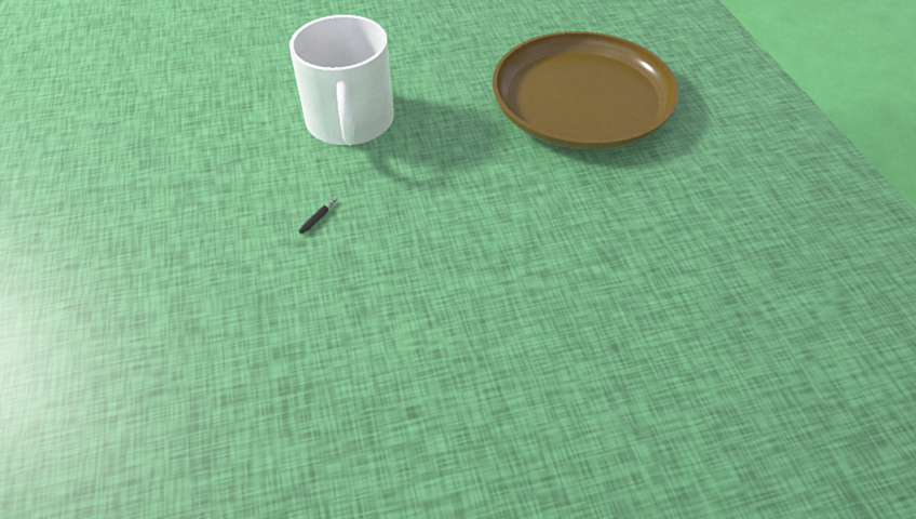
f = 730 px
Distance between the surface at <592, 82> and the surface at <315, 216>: 312 mm
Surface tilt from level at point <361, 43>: 90 degrees
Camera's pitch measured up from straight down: 41 degrees
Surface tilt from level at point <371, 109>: 90 degrees
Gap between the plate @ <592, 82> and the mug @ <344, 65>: 96 mm
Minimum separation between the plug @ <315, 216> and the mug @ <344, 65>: 49 mm
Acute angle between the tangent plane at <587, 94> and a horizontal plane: 0 degrees
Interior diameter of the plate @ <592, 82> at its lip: 169 mm
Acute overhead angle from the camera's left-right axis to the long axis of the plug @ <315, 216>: 57 degrees
